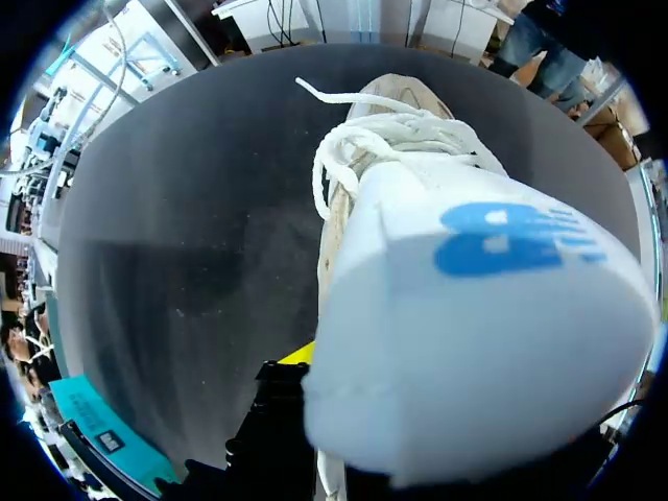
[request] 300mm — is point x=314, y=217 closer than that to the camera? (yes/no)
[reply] yes
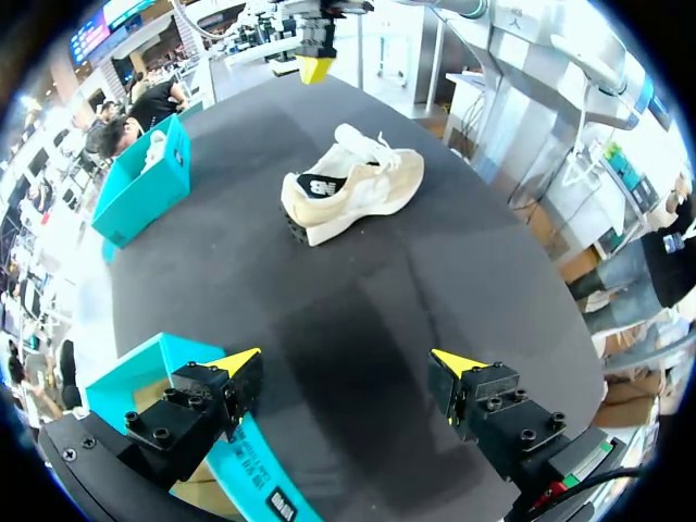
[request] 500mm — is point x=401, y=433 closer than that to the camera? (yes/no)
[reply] yes
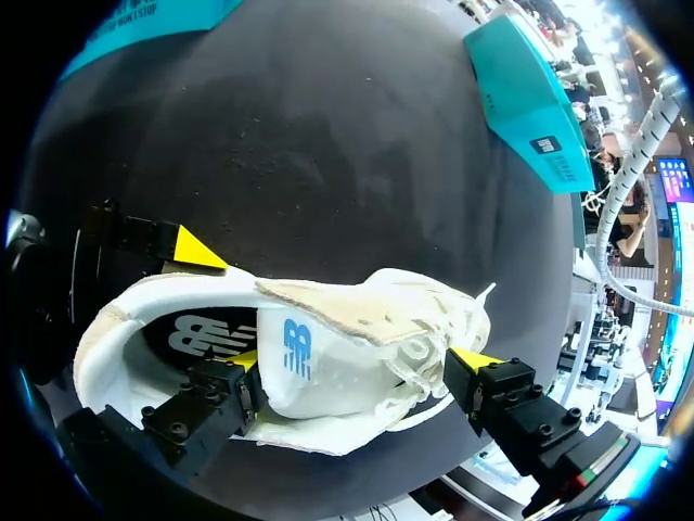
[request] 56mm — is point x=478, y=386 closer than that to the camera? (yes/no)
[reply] no
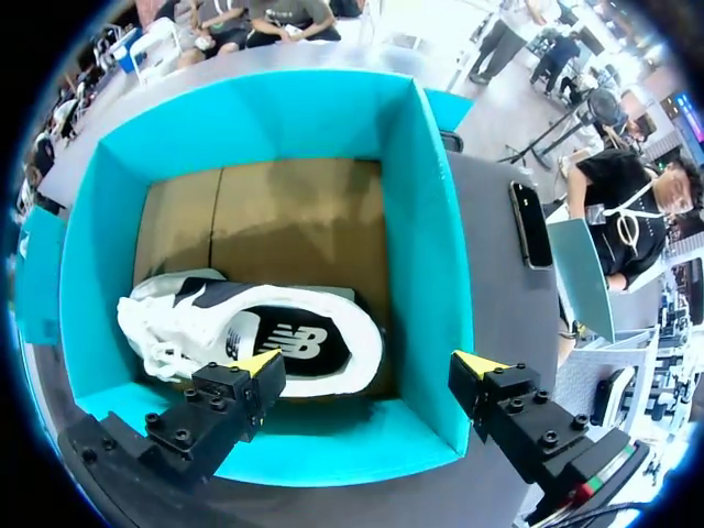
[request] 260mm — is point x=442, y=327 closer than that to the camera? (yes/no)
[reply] yes
